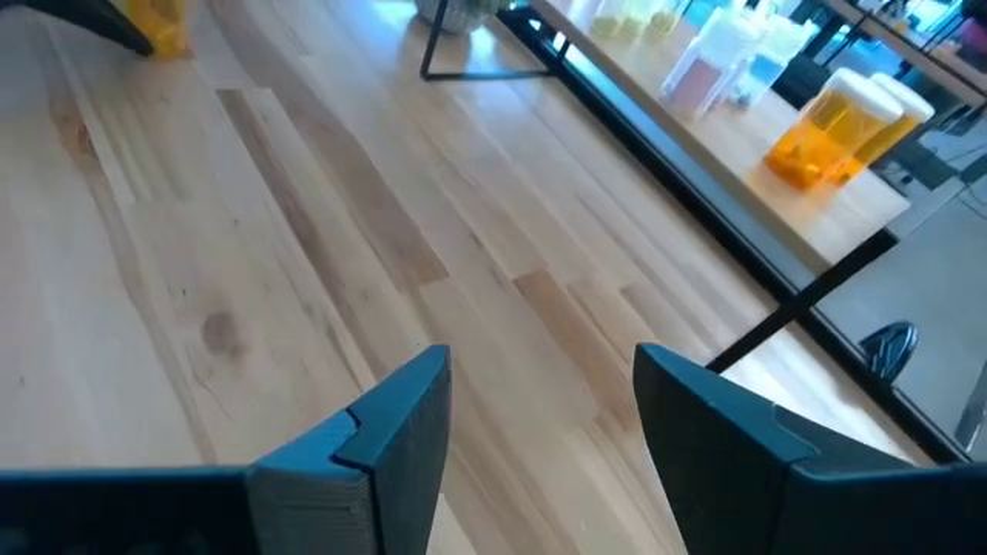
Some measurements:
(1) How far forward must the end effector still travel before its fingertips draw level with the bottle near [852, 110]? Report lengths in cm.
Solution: approximately 22.9cm
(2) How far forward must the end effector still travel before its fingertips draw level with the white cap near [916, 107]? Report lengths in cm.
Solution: approximately 24.6cm
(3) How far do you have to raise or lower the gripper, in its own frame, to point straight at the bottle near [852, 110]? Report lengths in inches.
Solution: 1.8in up
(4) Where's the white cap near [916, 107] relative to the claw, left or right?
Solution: right
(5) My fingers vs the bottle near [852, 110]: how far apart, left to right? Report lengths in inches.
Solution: 8.1in right
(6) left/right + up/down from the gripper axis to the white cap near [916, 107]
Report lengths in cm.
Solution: 25.9cm right; 4.7cm up
